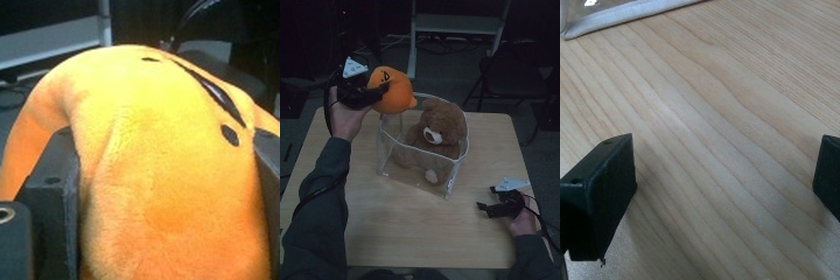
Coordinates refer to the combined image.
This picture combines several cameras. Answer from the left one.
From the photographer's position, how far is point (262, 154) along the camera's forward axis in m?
0.091

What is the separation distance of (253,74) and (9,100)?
1.252 metres

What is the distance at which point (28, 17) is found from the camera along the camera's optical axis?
180.3 cm

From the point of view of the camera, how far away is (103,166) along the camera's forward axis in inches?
3.22

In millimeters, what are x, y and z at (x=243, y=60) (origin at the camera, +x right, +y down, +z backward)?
(362, -279, -1315)

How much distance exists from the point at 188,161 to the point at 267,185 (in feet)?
0.063

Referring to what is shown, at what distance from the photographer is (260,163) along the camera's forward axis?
0.090m

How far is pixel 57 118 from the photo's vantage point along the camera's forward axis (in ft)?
0.372

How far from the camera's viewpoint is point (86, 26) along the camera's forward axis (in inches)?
71.60

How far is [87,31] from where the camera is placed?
183.9cm

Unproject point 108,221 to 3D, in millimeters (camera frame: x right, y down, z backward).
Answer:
(-7, 17, -78)

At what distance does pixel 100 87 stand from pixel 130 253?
4.2 centimetres

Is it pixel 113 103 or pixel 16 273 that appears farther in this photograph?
pixel 113 103

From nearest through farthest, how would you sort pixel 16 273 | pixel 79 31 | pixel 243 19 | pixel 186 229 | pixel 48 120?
pixel 16 273 < pixel 186 229 < pixel 48 120 < pixel 243 19 < pixel 79 31

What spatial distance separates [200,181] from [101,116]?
0.028 meters

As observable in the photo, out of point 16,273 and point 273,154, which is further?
point 273,154

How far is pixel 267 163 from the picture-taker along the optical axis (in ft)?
0.287
